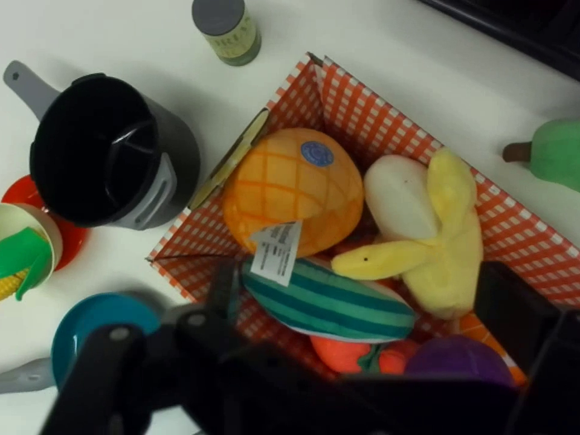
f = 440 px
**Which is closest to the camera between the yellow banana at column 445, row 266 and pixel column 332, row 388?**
pixel column 332, row 388

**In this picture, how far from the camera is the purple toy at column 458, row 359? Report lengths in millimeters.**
~252 mm

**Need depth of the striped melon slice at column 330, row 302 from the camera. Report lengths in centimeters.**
~27.3 cm

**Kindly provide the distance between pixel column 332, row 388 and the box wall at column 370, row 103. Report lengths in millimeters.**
~225 mm

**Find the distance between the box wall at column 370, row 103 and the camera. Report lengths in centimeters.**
~28.0 cm

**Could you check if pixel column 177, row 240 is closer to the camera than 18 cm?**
no

